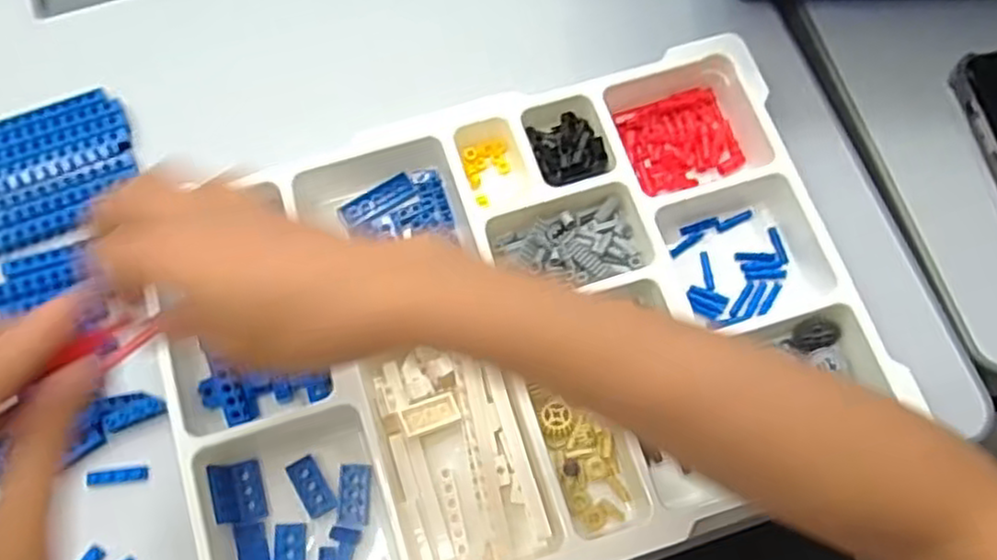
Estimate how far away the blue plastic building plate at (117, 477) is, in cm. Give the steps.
Endpoints: (85, 480), (149, 472)
True size ≈ 3.5 cm
Size in the image = √((149 − 85)² + (480 − 472)²) = 64 px
Focal length ≈ 710 px
Distance from the camera = focal length × true size ÷ size in the image = 710 × 3.5 ÷ 64 = 38.8 cm
